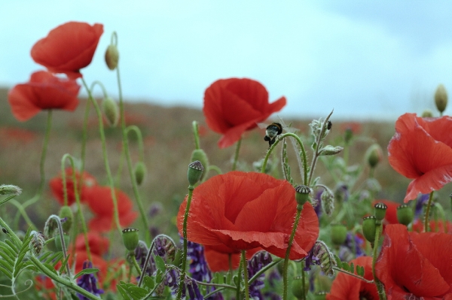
Input: Say the depth of the poppy bud at 200,158.
Output: 21.1in
Input: Find the distance between the red poppy flower at 249,215 and the poppy bud at 200,158.
Output: 5.1in
Input: How far away from the viewer does the red poppy flower at 249,215 sit?
Output: 16.3in
Input: I'd like the distance from the camera to the surface at 407,139.
Output: 18.4in
